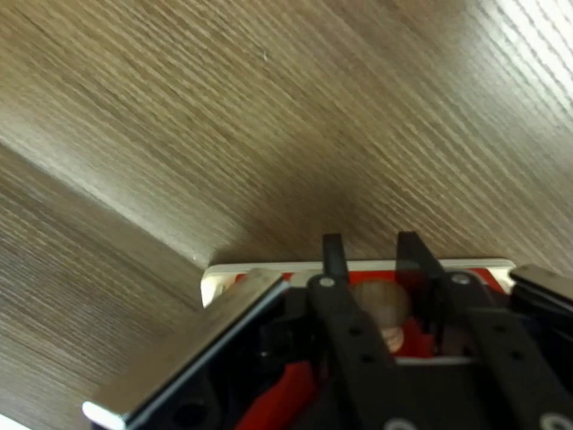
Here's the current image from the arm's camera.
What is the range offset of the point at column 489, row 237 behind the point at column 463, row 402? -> 11.6 cm, approximately.
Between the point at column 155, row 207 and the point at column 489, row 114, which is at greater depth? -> Farther: the point at column 155, row 207
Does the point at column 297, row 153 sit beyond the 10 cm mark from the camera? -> yes
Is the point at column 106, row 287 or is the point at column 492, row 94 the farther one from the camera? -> That would be the point at column 106, row 287.
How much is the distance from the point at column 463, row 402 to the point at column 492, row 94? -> Somewhere around 13.3 cm.
